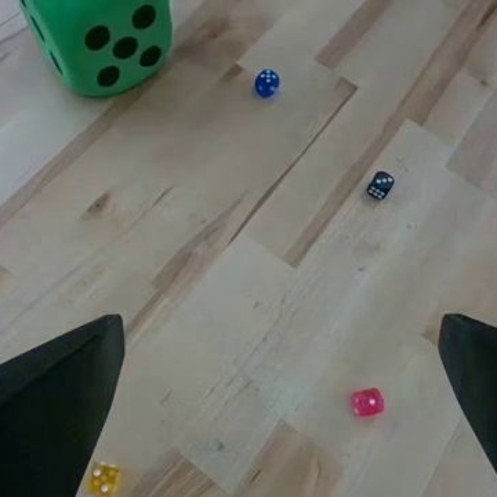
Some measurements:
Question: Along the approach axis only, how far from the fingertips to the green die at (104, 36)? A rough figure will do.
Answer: 207 millimeters

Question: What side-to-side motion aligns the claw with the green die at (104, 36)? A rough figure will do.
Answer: Left 97 millimeters

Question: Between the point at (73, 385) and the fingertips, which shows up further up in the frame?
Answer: The fingertips

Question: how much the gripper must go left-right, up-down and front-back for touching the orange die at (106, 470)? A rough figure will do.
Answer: Left 83 millimeters, then down 132 millimeters, then forward 84 millimeters

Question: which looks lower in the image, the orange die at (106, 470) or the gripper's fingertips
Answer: The orange die at (106, 470)

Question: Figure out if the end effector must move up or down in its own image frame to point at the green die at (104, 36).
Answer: Up

